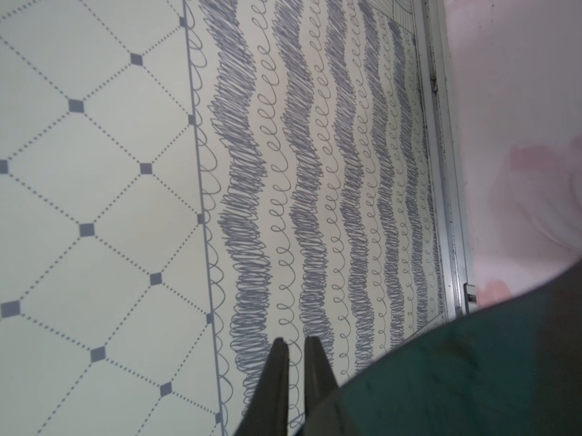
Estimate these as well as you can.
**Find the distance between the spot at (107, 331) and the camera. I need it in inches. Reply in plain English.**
The spot at (107, 331) sits 5.1 in from the camera.

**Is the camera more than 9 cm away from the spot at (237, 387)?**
yes

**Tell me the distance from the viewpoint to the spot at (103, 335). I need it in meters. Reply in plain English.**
The spot at (103, 335) sits 0.128 m from the camera.

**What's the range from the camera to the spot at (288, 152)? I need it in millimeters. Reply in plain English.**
The depth of the spot at (288, 152) is 196 mm.

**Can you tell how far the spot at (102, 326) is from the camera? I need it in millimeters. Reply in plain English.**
The camera sees the spot at (102, 326) at a depth of 128 mm.

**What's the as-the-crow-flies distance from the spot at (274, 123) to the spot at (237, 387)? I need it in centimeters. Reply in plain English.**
A string stretched from the spot at (274, 123) to the spot at (237, 387) would measure 17.8 cm.

